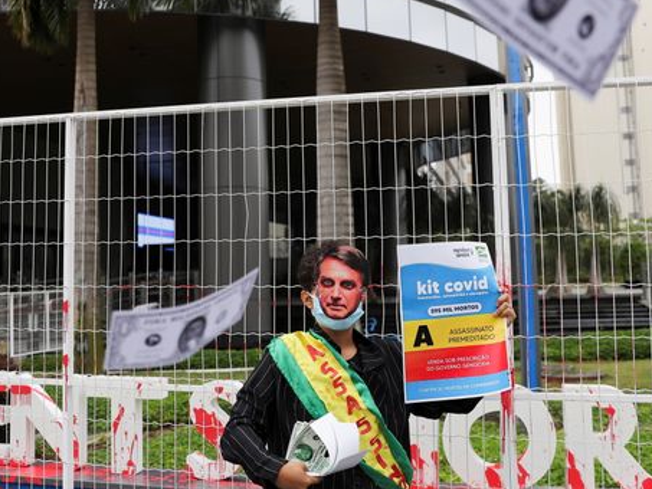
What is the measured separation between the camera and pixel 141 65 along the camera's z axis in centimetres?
2070

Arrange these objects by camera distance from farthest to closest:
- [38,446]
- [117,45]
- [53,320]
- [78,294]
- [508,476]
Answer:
[117,45], [38,446], [53,320], [78,294], [508,476]

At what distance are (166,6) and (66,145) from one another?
12.2 meters

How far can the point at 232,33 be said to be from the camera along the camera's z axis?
16.2 m

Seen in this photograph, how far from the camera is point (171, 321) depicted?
3805 millimetres

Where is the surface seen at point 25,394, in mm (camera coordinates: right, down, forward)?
(-2138, 1066, 5607)

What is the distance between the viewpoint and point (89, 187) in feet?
32.3

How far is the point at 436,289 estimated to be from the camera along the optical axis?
2.85 metres

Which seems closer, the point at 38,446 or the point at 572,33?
the point at 572,33

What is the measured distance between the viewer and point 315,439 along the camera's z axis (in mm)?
2200

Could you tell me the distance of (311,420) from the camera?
94.7 inches

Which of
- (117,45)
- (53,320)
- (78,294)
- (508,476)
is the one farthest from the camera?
(117,45)

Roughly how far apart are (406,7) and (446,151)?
14017mm

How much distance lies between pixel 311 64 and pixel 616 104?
1735 centimetres

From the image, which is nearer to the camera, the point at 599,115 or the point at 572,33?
the point at 572,33

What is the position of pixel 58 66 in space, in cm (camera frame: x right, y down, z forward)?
(-699, -464, 2025)

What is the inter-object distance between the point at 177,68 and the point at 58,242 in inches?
676

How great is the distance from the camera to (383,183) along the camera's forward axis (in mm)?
4528

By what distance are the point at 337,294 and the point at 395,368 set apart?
1.21ft

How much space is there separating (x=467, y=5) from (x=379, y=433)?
149 centimetres

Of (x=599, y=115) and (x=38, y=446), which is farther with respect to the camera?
(x=38, y=446)

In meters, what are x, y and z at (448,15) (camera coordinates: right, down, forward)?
(2.94, -5.54, 19.09)

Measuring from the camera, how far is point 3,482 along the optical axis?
17.1 ft
